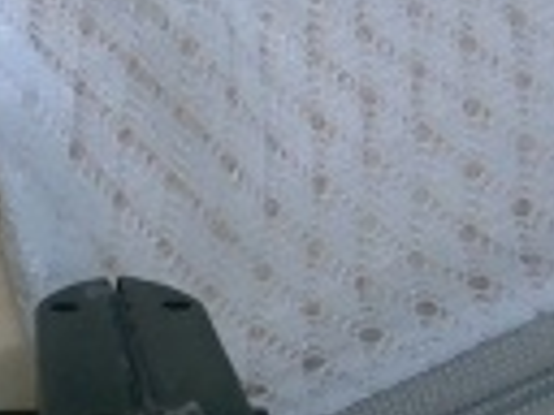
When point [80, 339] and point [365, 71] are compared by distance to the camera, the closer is point [80, 339].
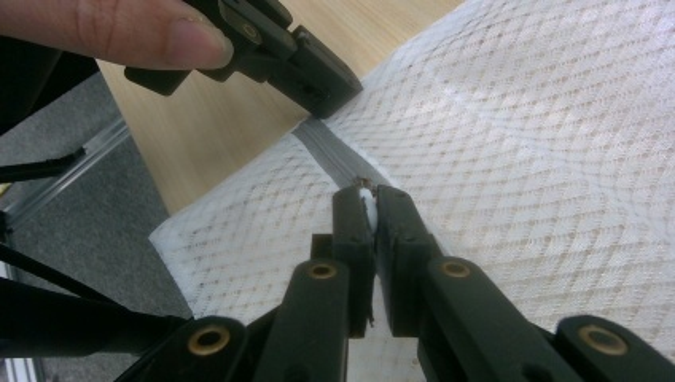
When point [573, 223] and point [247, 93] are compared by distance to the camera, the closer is point [573, 223].
